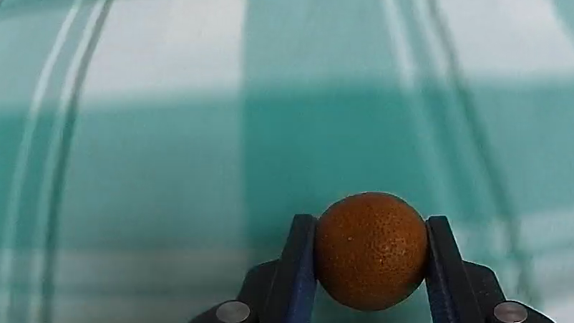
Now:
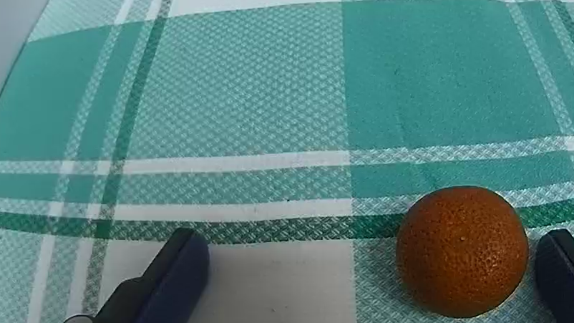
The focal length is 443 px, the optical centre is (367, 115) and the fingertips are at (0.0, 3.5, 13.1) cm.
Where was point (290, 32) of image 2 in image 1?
[193, 127]
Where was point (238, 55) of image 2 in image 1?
[146, 153]
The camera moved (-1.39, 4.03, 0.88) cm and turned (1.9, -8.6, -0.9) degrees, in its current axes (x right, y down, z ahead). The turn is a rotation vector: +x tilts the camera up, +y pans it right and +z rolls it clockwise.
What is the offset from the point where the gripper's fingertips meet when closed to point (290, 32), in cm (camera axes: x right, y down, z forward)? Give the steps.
Match in image 1: (193, 127)
Lens distortion: small
Corrected for the turn = (193, 127) rotated by (-1.9, 8.6, 0.9) degrees = (266, 139)
Parallax in y = 139 − 32 = 107 px
Pixels from centre = 139 − 115 = 24 px
Depth = (focal length × move down − pixels from centre × move ahead) / parallax = (443 × 4.03 − 24 × 0.88) / 107 = (1785.29 − 21.12) / 107 = 1764.17 / 107 = 16.5 cm
Right of the camera = (x − centre x) × depth / focal length = (290 − 367) × 16.5 / 443 = -2.9 cm
Down from the camera = (y − centre y) × depth / focal length = (32 − 115) × 16.5 / 443 = -3.1 cm
From the fingertips = (right, down, depth) − fingertips = (-2.9, -3.1, 16.5) − (0.0, 3.5, 13.1) = (-2.9, -6.6, 3.4) cm
Between the fingers? no
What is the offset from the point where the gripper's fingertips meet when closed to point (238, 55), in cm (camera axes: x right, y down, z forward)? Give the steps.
Match in image 1: (146, 153)
Lens distortion: noticeable, but triangulation still works here
Corrected for the turn = (146, 153) rotated by (-1.9, 8.6, 0.9) degrees = (223, 162)
Parallax in y = 162 − 55 = 107 px
Pixels from centre = 162 − 115 = 47 px
Depth = (focal length × move down − pixels from centre × move ahead) / parallax = (443 × 4.03 − 47 × 0.88) / 107 = (1785.29 − 41.36) / 107 = 1743.93 / 107 = 16.3 cm
Right of the camera = (x − centre x) × depth / focal length = (238 − 367) × 16.3 / 443 = -4.7 cm
Down from the camera = (y − centre y) × depth / focal length = (55 − 115) × 16.3 / 443 = -2.2 cm
From the fingertips = (right, down, depth) − fingertips = (-4.7, -2.2, 16.3) − (0.0, 3.5, 13.1) = (-4.7, -5.7, 3.2) cm
Between the fingers? no
